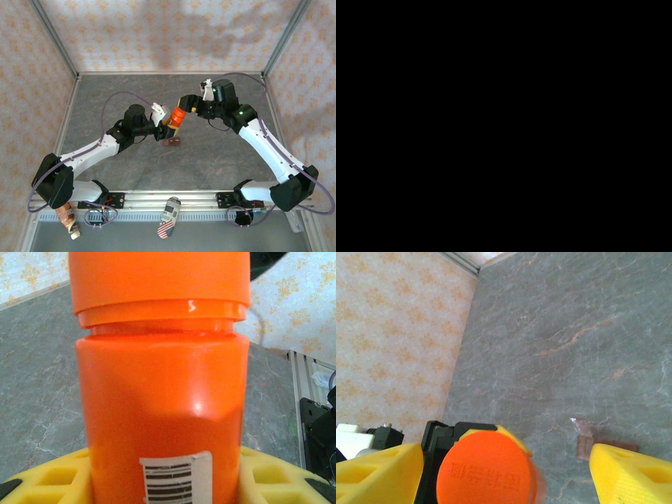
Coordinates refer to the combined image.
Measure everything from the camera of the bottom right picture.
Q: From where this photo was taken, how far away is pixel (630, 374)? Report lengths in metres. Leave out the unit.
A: 0.321
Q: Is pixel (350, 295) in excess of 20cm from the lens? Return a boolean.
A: true
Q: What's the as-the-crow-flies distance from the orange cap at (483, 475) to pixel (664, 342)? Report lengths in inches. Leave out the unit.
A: 12.9
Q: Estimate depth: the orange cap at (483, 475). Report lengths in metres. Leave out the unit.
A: 0.106
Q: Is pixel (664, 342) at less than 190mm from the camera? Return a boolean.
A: false
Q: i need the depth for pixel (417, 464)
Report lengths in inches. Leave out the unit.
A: 3.5
